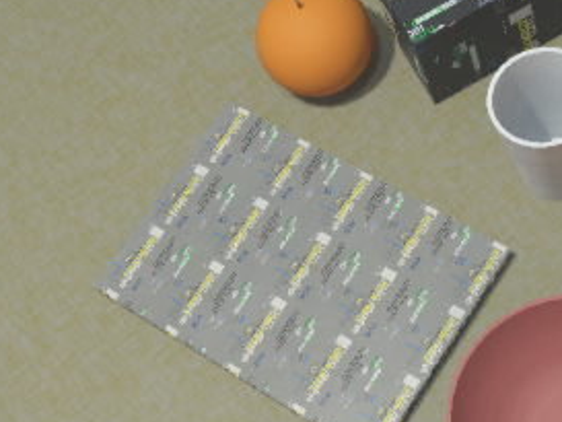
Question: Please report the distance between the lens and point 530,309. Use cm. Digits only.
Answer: 83.1

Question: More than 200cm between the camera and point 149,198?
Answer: No

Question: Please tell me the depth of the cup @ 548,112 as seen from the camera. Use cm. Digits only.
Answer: 89.3

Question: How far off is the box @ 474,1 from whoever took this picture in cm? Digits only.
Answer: 88.9

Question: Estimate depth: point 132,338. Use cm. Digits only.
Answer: 94.7

